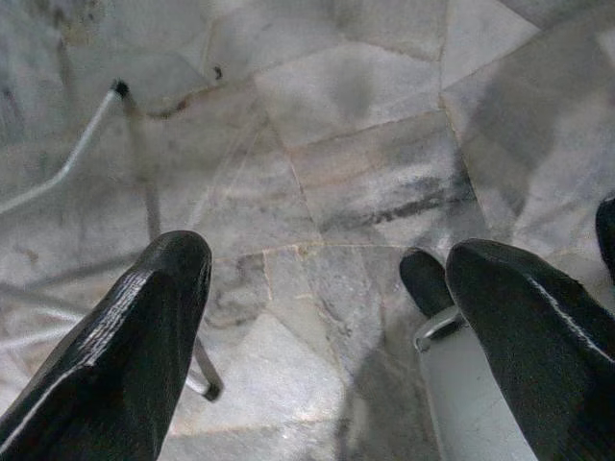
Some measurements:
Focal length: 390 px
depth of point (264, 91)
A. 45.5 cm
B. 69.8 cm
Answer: B. 69.8 cm
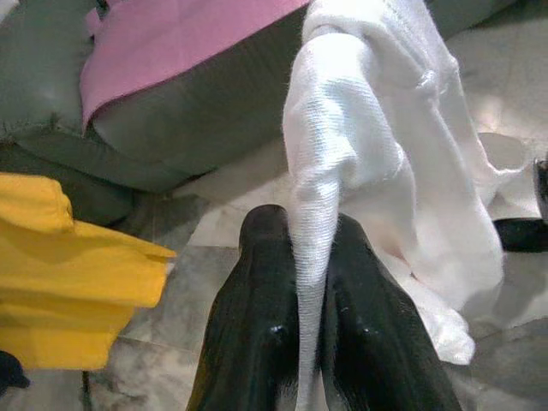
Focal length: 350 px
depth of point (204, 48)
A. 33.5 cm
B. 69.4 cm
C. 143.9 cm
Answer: B. 69.4 cm
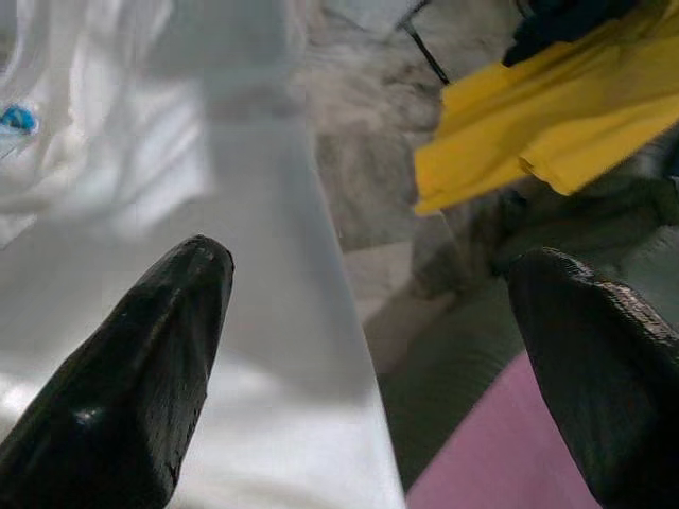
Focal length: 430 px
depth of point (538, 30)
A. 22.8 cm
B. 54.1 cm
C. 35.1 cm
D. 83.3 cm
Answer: D. 83.3 cm
